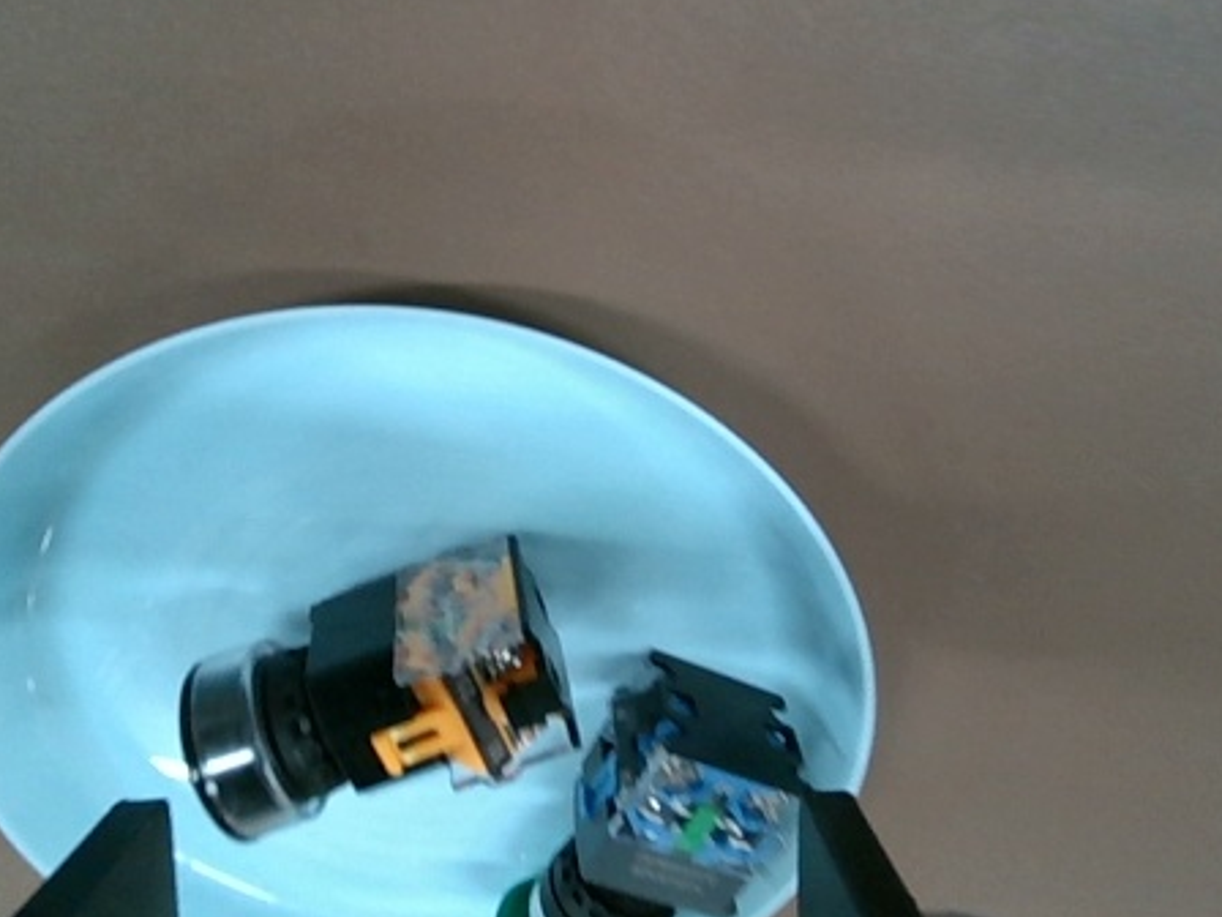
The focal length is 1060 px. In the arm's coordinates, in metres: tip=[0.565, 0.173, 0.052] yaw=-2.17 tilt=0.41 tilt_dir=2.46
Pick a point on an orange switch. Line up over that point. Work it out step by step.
Orange switch: pixel (402, 691)
Where the gripper would land: (502, 720)
Offset right in the image: about -0.018 m
Offset up in the image: about 0.006 m
Image right, in the arm's axes = (cos(yaw), sin(yaw)) = (cos(-2.17), sin(-2.17)) = (-0.564, -0.826)
Image up, in the arm's axes = (-sin(yaw), cos(yaw)) = (0.826, -0.564)
Move = offset right * image right + offset up * image up = -0.018 * (-0.564, -0.826) + 0.006 * (0.826, -0.564) = (0.015, 0.011) m
Goal = tip + move = (0.565, 0.173) + (0.015, 0.011) = (0.580, 0.184) m
Length of the move = sqrt(0.015^2 + 0.011^2) = 0.019 m
Lined up before moving (within 0.02 m)? 0.019 < 0.02, so yes
